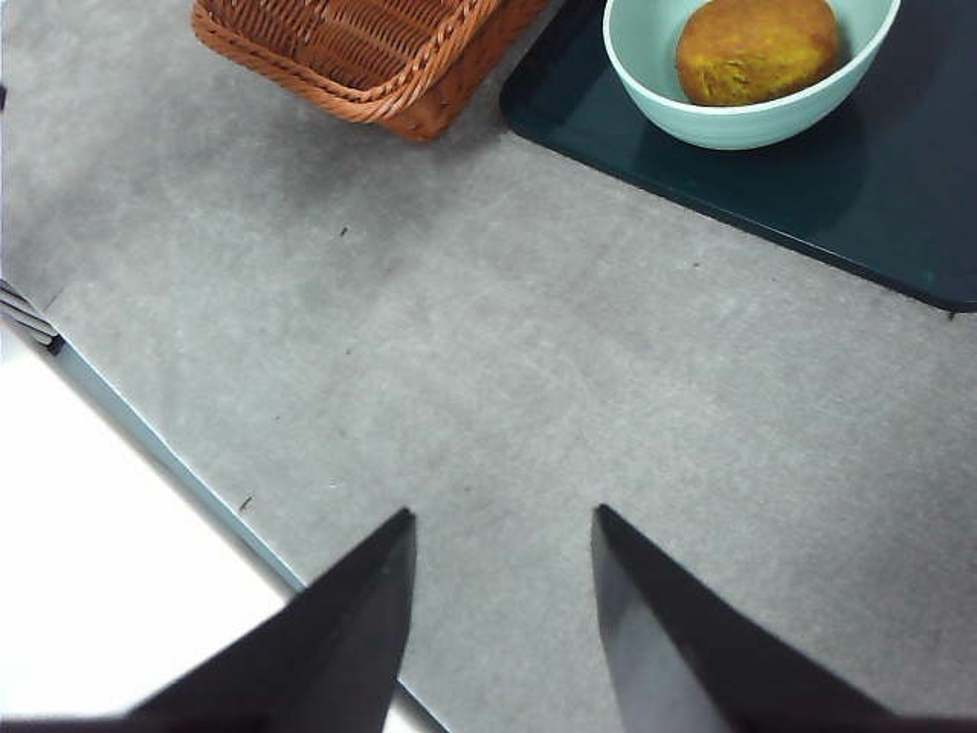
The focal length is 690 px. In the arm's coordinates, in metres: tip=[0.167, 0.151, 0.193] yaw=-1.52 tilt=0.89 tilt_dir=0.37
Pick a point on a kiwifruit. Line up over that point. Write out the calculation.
Kiwifruit: at (757, 49)
Where the gripper would land: (654, 626)
Gap right in the image ≈ 0.073 m
Gap up in the image ≈ 0.228 m
Image right, in the arm's axes = (cos(yaw), sin(yaw)) = (cos(-1.52), sin(-1.52)) = (0.051, -0.999)
Image up, in the arm's axes = (-sin(yaw), cos(yaw)) = (0.999, 0.051)
Move = gap right * image right + gap up * image up = 0.073 * (0.051, -0.999) + 0.228 * (0.999, 0.051) = (0.231, -0.061) m
Target = tip + move = (0.167, 0.151) + (0.231, -0.061) = (0.398, 0.090) m
Length of the move = sqrt(0.231^2 + (-0.061)^2) = 0.239 m
Lined up already (within 0.02 m)? 0.239 >= 0.02, so no
